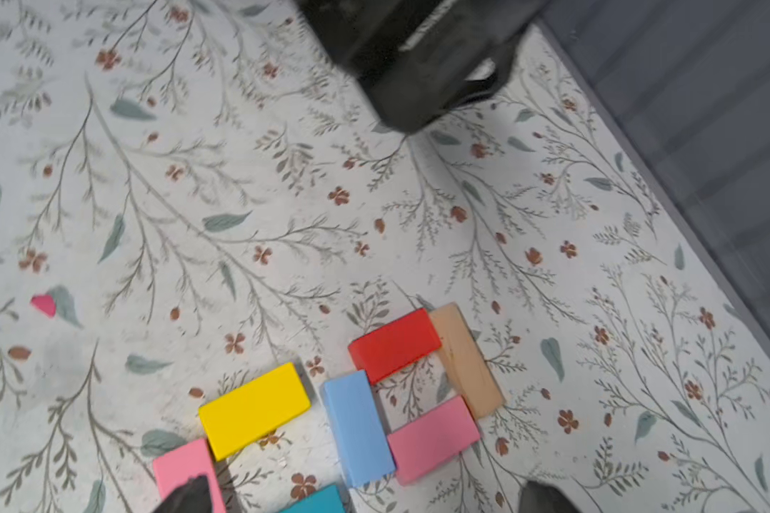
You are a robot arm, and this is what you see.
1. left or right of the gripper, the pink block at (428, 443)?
right
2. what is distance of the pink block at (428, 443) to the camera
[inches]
12.1
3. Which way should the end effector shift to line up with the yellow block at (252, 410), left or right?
left
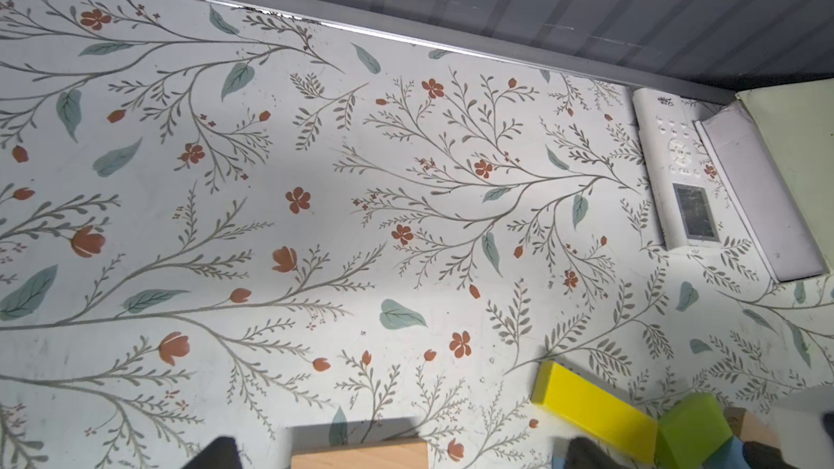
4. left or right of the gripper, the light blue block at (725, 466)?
right
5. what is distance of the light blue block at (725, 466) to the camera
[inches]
10.0
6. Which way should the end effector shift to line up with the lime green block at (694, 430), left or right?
right
